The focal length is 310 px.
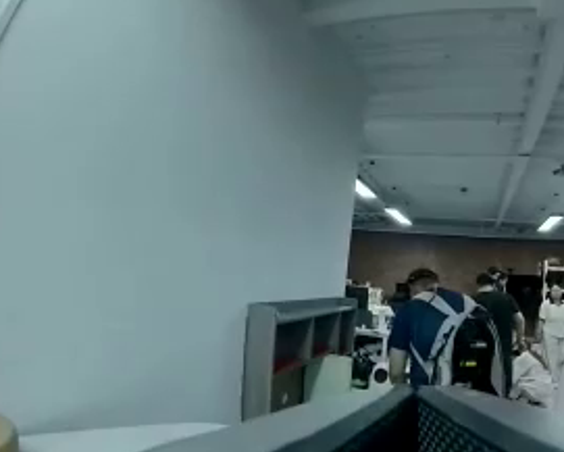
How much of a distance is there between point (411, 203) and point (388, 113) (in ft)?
7.468

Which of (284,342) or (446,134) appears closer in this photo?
(284,342)

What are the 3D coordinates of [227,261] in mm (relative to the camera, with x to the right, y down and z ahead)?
(-206, 132, 1245)

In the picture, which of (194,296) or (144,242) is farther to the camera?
(194,296)

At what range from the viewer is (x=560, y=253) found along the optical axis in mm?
3739

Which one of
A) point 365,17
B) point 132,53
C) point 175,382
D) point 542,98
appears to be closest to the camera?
point 132,53

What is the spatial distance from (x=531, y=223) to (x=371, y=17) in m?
4.416

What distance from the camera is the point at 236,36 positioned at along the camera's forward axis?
1172 mm

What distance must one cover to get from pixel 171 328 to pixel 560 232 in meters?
5.546

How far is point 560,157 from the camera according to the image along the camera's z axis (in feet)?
7.485

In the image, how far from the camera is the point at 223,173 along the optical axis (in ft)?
3.966

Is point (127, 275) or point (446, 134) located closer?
point (127, 275)

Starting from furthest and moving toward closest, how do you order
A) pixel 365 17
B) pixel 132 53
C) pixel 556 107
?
pixel 556 107 → pixel 365 17 → pixel 132 53

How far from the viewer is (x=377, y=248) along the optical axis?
518.7 centimetres

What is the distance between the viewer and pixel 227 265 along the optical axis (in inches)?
49.07

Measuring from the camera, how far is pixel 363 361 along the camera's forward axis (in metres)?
3.960

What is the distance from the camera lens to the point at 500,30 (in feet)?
4.357

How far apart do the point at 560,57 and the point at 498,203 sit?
340.8 centimetres

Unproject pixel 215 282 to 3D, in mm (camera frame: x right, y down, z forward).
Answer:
(-246, 202, 1197)

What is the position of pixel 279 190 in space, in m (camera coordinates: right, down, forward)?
(-0.013, -0.164, 1.506)

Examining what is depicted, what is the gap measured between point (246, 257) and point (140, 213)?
1.626ft

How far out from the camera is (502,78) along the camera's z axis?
1.692 metres

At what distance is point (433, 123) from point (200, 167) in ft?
7.648
